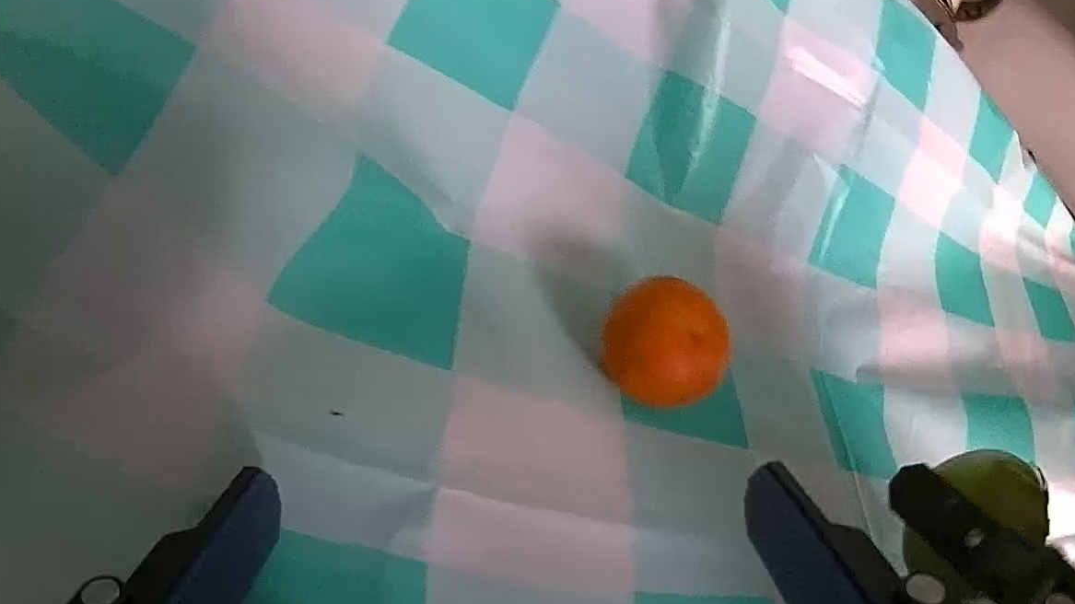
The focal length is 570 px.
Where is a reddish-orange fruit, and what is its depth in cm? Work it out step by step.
Pixel: (667, 341)
Edge pixels: (666, 276), (666, 407)
Apparent size = 407 − 276 = 131 px
True size ≈ 4.2 cm
Depth = focal length × true size ÷ apparent size = 570 × 4.2 ÷ 131 = 18.3 cm
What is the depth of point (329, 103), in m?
0.167
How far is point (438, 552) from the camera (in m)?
0.124
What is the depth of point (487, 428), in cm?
15.3
